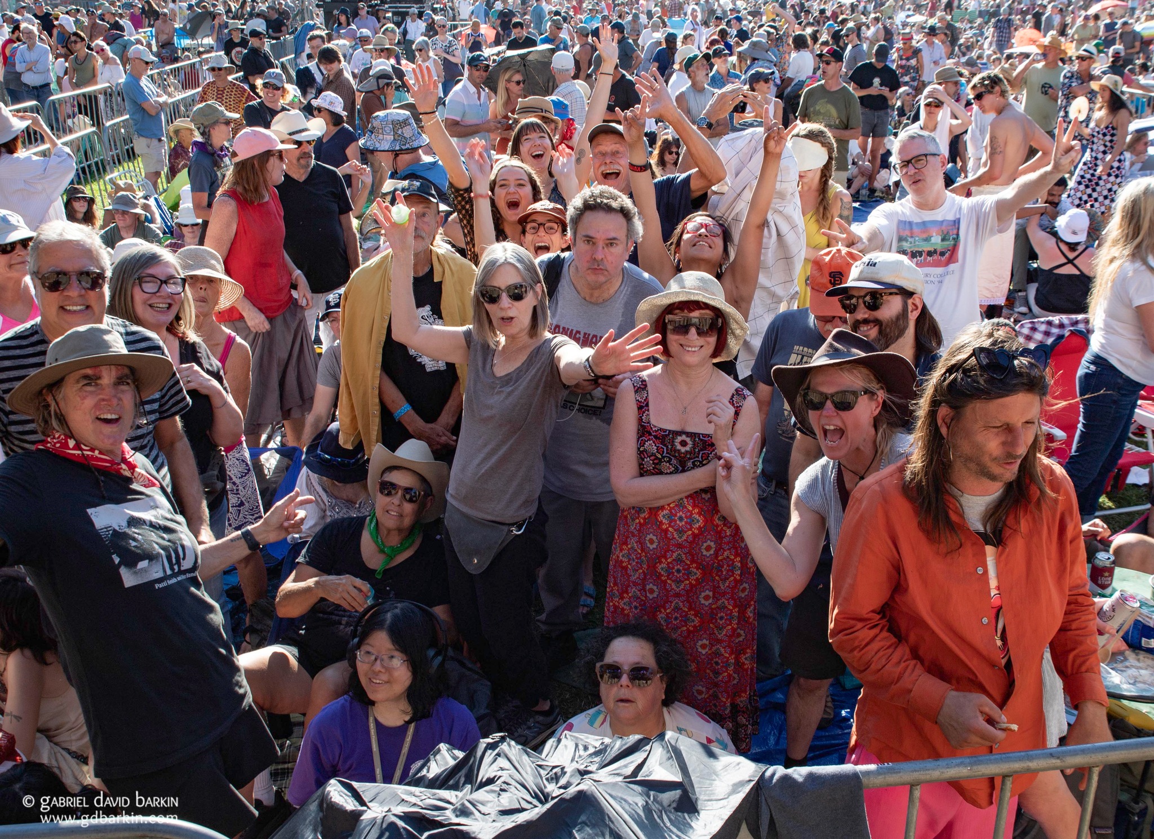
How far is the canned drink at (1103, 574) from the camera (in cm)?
316.6
